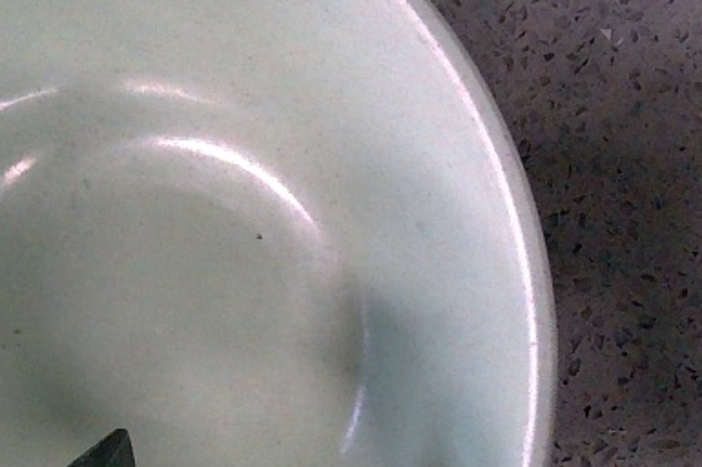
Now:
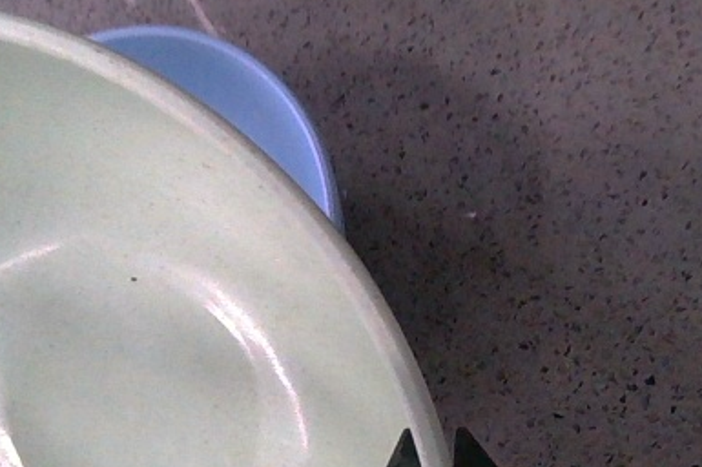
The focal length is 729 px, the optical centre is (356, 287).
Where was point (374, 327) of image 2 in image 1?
moved
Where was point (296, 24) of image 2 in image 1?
out of view
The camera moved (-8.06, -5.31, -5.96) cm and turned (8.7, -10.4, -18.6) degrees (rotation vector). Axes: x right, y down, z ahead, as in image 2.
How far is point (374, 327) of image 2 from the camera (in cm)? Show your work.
Match in image 1: it moved, so can't triangulate
Depth by eye ≈ 8.0 cm
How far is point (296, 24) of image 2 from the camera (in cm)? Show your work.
Match in image 1: out of view, so can't triangulate
Depth by eye ≈ 26.3 cm
